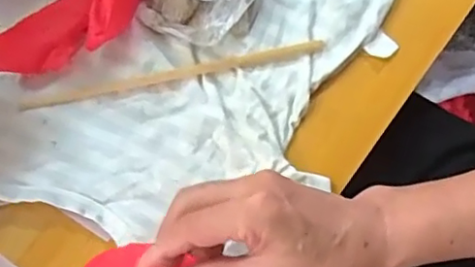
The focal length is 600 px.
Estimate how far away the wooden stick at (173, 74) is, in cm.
44.2
